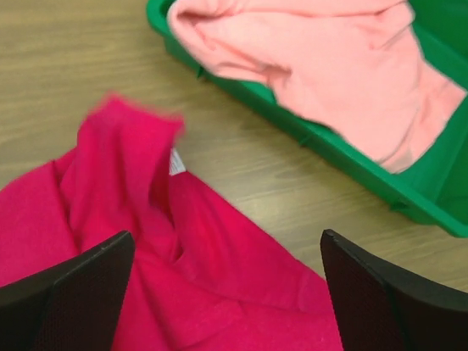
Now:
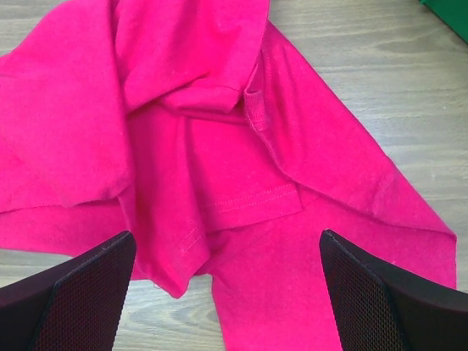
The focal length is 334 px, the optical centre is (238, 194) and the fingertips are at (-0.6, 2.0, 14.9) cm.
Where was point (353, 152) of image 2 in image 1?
[274, 263]
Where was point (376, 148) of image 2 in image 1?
[290, 257]
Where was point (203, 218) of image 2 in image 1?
[168, 342]
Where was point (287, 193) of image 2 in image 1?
[230, 305]
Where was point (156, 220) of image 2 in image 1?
out of view
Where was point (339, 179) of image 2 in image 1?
[268, 288]
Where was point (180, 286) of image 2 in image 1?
out of view
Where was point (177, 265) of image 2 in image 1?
out of view
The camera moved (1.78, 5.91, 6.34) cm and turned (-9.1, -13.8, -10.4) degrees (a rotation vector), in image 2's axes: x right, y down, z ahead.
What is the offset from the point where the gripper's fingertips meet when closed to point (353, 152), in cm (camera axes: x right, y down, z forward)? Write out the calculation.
In image 1: (274, 263)
Lens distortion: small
Corrected for the turn = (274, 263) rotated by (9.1, 13.8, 10.4) degrees = (348, 224)
Disparity in y = 224 - 152 = 72 px
Pixels from centre = 224 - 194 = 30 px
Depth = (focal length * move down - pixels from centre * move ahead) / disparity = (334 * 5.91 - 30 * 6.34) / 72 = (1973.94 - 190.2) / 72 = 1783.74 / 72 = 24.8 cm
Right of the camera = (x - centre x) * depth / focal length = (353 - 238) * 24.8 / 334 = 8.5 cm
Down from the camera = (y - centre y) * depth / focal length = (152 - 194) * 24.8 / 334 = -3.1 cm
From the fingertips = (right, down, depth) - fingertips = (8.5, -3.1, 24.8) - (-0.6, 2.0, 14.9) = (9.1, -5.1, 9.9) cm
Would closing now pinch that exact spot? no
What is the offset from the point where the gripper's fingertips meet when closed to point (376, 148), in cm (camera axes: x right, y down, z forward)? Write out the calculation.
In image 1: (290, 257)
Lens distortion: small
Corrected for the turn = (290, 257) rotated by (9.1, 13.8, 10.4) degrees = (367, 222)
Disparity in y = 222 - 148 = 74 px
Pixels from centre = 222 - 194 = 28 px
Depth = (focal length * move down - pixels from centre * move ahead) / disparity = (334 * 5.91 - 28 * 6.34) / 74 = (1973.94 - 177.52) / 74 = 1796.42 / 74 = 24.3 cm
Right of the camera = (x - centre x) * depth / focal length = (376 - 238) * 24.3 / 334 = 10.0 cm
Down from the camera = (y - centre y) * depth / focal length = (148 - 194) * 24.3 / 334 = -3.3 cm
From the fingertips = (right, down, depth) - fingertips = (10.0, -3.3, 24.3) - (-0.6, 2.0, 14.9) = (10.6, -5.3, 9.4) cm
Would closing now pinch that exact spot? no
